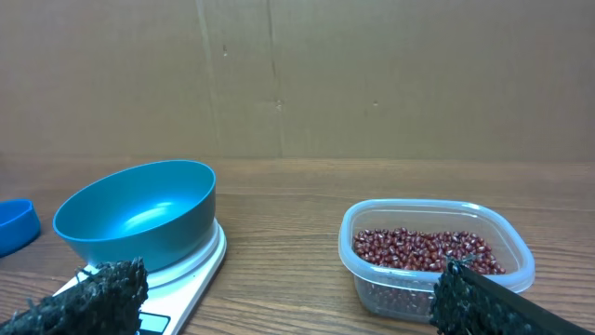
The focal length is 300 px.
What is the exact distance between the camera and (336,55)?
54.9 centimetres

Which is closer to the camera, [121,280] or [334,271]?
[121,280]

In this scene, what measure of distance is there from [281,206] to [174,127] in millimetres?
355

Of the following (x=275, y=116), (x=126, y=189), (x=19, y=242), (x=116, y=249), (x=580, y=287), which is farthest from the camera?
(x=275, y=116)

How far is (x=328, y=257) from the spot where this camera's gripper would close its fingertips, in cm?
28.4

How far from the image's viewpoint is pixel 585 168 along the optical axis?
0.505 metres

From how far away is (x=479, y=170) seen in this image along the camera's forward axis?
529 millimetres

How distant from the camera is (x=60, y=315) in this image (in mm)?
61

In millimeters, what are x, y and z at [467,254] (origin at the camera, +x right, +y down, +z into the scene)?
(168, 86, 293)

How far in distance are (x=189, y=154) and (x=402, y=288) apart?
0.581 meters

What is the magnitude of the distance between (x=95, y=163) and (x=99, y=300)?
0.773 m

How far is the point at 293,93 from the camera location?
0.593m

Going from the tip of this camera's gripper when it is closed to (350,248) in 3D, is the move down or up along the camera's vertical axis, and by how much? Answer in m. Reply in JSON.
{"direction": "down", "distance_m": 0.040}

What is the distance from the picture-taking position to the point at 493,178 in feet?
1.645

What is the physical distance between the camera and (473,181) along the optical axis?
497 millimetres

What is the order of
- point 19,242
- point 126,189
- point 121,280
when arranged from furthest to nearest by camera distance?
point 19,242 → point 126,189 → point 121,280

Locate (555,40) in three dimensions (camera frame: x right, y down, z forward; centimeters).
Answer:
(40.9, -19.7, 46.9)

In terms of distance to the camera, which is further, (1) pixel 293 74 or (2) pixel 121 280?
(1) pixel 293 74

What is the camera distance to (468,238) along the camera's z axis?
0.310 m

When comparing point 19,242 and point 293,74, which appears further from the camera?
point 293,74

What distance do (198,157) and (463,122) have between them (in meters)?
0.551

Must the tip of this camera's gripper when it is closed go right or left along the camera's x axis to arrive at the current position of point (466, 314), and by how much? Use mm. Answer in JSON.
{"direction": "right", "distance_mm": 47}

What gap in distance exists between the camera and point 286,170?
59.2 centimetres

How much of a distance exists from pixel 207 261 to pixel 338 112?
376 mm

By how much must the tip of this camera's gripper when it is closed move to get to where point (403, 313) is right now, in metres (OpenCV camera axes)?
(0.098, 0.097, 0.174)

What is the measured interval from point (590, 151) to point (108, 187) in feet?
2.521

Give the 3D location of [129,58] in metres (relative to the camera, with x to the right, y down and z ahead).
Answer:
(-0.351, -0.229, 0.635)
